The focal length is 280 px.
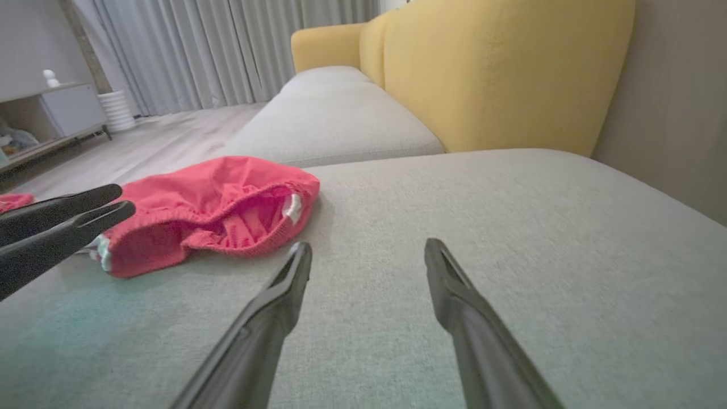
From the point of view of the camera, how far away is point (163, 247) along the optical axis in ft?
0.818

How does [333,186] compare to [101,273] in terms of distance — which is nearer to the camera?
[101,273]

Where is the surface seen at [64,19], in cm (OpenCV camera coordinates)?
(-268.5, -187.6, 229.7)

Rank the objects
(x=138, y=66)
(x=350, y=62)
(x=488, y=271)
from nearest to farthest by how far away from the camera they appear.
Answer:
1. (x=488, y=271)
2. (x=350, y=62)
3. (x=138, y=66)

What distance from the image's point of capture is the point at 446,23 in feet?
2.089

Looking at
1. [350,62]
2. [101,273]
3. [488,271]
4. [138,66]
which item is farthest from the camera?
[138,66]

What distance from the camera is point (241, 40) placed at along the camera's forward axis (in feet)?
10.115

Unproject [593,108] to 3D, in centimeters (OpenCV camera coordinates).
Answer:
(46.9, -24.4, 55.7)

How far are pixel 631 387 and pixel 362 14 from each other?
152.38 inches

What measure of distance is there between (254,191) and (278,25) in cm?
367.3

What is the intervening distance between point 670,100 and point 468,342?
2.254 feet

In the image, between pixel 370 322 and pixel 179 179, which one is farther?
pixel 179 179

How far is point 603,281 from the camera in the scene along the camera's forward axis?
0.688 ft

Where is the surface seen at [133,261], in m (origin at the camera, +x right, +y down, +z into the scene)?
(-0.203, 0.030, 0.243)

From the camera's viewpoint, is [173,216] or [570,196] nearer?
[173,216]

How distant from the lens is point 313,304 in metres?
0.208

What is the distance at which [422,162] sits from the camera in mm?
419

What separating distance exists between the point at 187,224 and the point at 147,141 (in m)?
2.692

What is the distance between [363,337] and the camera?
0.187 m

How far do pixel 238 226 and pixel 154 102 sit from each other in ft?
13.557

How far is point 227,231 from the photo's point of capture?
255 mm

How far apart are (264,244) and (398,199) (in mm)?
155

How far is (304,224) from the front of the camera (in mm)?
288
